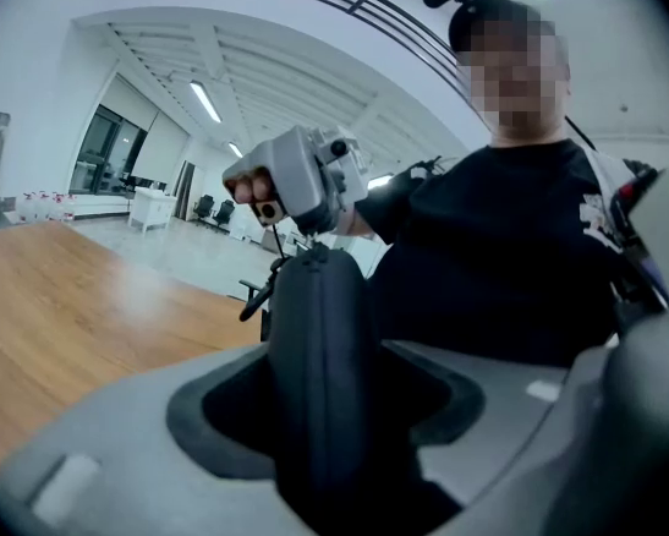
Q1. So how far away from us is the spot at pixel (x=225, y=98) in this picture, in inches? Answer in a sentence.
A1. Relative to the camera, the spot at pixel (x=225, y=98) sits at a depth of 66.6 in.

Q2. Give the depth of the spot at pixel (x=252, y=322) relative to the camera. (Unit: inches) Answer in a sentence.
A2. The spot at pixel (x=252, y=322) has a depth from the camera of 21.6 in.

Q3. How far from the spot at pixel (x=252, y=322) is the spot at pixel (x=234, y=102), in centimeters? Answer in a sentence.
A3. The segment joining the spot at pixel (x=234, y=102) and the spot at pixel (x=252, y=322) has a length of 298.2 cm.

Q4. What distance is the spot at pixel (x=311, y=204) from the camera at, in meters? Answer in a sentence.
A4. In this image, the depth of the spot at pixel (x=311, y=204) is roughly 0.107 m.

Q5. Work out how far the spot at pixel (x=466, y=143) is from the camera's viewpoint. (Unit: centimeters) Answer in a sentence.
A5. From the viewpoint of this photo, the spot at pixel (x=466, y=143) is 116.7 cm away.

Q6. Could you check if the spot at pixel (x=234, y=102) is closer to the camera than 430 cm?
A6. yes

